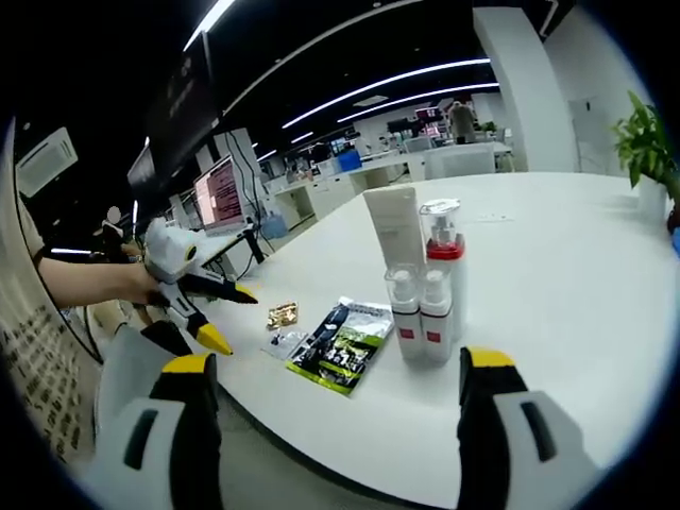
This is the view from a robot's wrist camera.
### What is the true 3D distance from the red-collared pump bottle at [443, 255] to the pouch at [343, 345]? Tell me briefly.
approx 18.2 cm

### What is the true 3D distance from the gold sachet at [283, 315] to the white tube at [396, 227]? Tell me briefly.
approx 28.7 cm

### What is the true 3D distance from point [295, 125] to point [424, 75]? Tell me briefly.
approx 346.9 cm

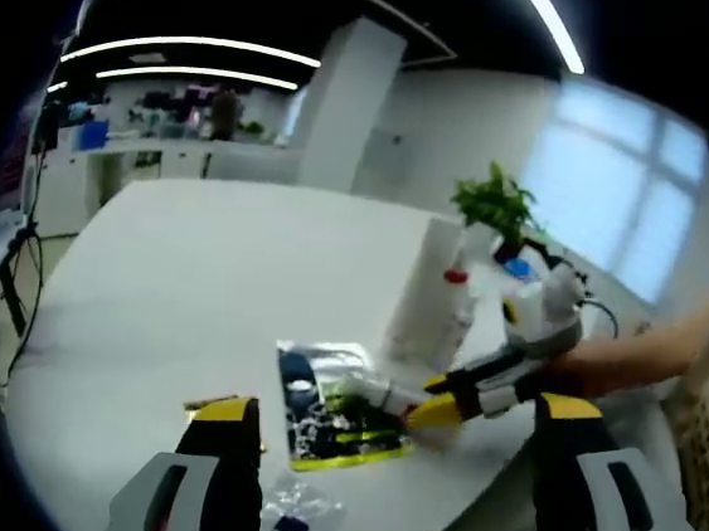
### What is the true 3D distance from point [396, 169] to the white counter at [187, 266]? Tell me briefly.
approx 310.3 cm

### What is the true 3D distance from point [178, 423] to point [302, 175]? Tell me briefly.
approx 284.4 cm

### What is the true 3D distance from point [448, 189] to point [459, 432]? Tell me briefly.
approx 269.6 cm

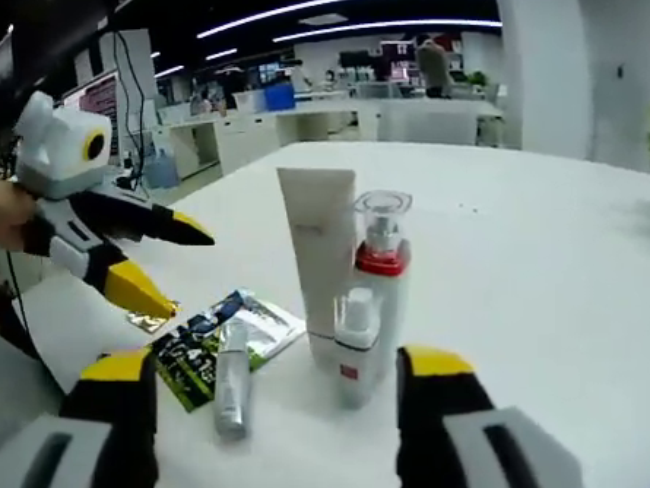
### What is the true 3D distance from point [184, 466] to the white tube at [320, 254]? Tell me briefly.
approx 21.3 cm

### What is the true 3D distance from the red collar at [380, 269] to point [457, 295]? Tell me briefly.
approx 19.7 cm

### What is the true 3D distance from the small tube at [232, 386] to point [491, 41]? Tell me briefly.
approx 610.7 cm

